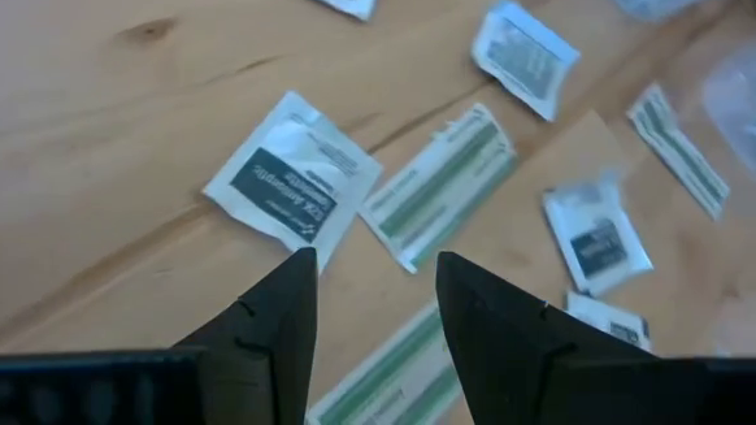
- If objects are stored in an array ordered by image column, with index 0 at the left, which gets the last index: the green strip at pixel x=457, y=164 or the square packet at pixel x=598, y=241?
- the square packet
- With columns numbered from the left edge, is the column shift that would bring the square packet at pixel x=598, y=241 to the centre negative or positive?
- negative
- To keep the white packet at pixel x=292, y=183 from colliding with the green strip, which sideways direction in the image should it not be moved, right or left?
- right
